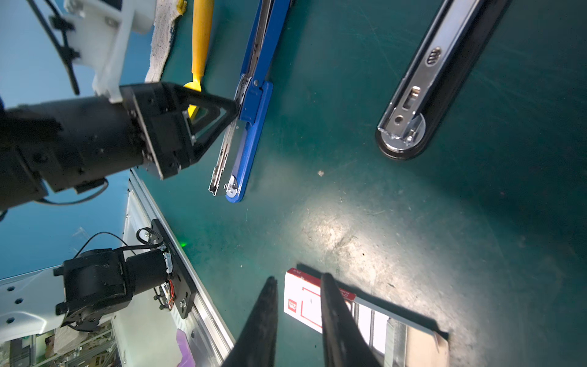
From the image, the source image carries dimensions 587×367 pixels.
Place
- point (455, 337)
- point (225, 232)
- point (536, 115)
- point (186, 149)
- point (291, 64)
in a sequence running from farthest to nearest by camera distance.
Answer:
point (225, 232), point (291, 64), point (186, 149), point (455, 337), point (536, 115)

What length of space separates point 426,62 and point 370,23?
2.77 inches

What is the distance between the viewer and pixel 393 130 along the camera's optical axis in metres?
0.13

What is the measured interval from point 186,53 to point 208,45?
7.4cm

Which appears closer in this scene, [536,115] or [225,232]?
[536,115]

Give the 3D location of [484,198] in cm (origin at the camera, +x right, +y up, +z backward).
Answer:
(11.7, -1.8, -12.7)

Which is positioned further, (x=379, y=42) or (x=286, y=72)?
(x=286, y=72)

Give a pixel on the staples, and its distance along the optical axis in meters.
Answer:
(397, 344), 0.156 meters

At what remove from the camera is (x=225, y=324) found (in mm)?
301

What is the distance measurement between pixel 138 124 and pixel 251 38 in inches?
5.44

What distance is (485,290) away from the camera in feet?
0.41

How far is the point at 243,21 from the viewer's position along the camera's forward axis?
0.27 m

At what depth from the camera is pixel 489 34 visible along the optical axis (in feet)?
0.41

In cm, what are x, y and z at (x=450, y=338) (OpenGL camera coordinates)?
(10.4, -10.7, -13.8)

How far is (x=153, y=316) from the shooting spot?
480mm

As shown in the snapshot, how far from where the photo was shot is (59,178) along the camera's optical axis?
14.2 centimetres

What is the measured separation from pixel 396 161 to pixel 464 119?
1.87 inches

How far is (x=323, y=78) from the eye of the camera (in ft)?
0.64
